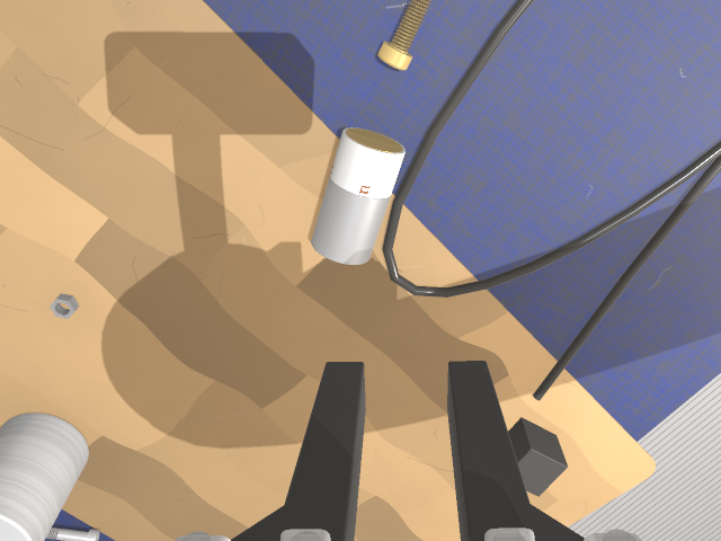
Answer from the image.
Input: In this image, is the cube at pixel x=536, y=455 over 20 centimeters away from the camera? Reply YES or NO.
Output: YES.
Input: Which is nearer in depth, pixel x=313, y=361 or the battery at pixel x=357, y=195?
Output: The battery at pixel x=357, y=195.
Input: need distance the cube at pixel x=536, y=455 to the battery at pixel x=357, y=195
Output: 16.3 centimeters.
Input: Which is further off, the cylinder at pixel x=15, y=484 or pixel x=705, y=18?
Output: The cylinder at pixel x=15, y=484.
